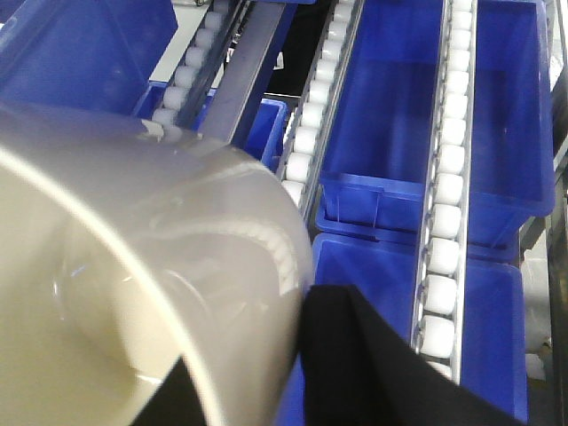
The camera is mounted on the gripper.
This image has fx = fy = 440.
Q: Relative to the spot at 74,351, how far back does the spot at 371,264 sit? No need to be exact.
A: 633 mm
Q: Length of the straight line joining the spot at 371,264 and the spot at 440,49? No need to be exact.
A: 390 mm
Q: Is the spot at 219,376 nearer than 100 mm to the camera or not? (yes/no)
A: Yes
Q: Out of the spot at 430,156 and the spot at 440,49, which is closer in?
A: The spot at 430,156
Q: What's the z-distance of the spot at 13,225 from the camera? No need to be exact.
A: 147 mm
